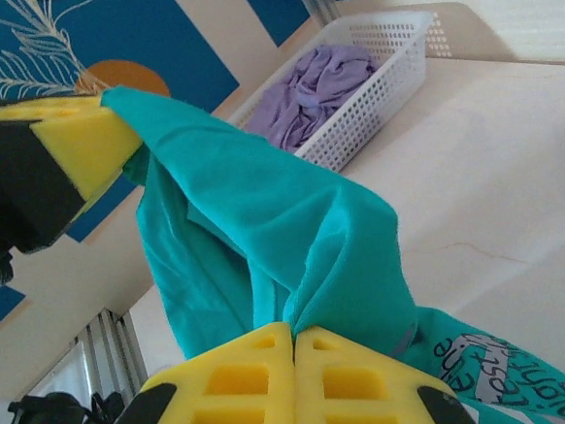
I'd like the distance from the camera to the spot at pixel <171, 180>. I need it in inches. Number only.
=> 5.8
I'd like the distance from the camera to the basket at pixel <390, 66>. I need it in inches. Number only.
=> 20.8
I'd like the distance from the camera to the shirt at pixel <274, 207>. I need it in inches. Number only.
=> 4.5
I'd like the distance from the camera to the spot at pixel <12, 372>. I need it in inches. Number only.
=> 27.5
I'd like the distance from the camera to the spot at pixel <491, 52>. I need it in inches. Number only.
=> 22.3
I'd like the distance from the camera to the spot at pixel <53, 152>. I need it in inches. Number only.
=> 5.8
